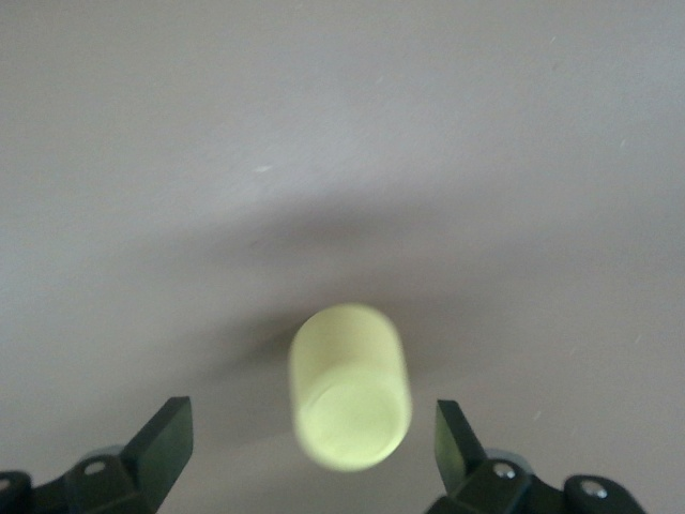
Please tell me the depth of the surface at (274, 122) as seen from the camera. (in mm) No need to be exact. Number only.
267
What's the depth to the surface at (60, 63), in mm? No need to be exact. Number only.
256
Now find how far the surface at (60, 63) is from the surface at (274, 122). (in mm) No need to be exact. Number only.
136
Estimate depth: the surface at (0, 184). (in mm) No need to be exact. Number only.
263
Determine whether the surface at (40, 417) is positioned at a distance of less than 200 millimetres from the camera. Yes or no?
No
